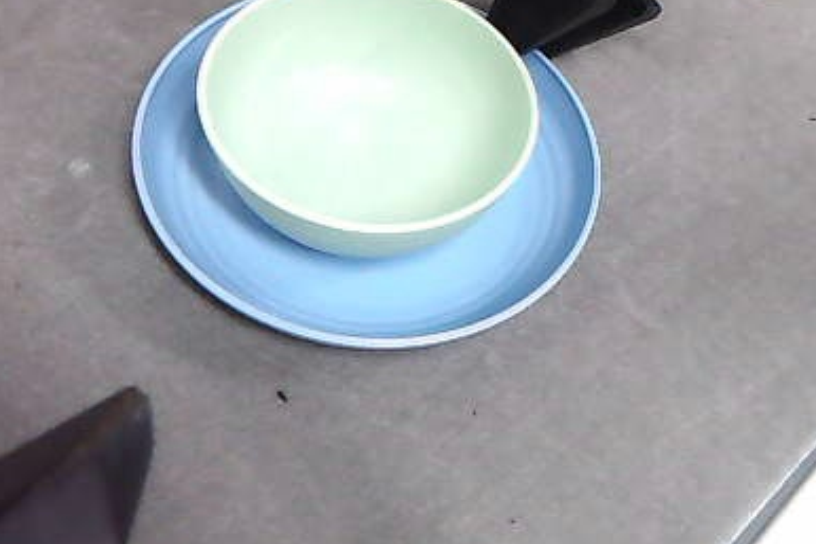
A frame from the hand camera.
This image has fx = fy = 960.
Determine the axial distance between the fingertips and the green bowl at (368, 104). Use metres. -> about 0.327 metres
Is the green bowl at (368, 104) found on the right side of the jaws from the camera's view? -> no
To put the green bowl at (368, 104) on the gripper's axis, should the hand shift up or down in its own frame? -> down
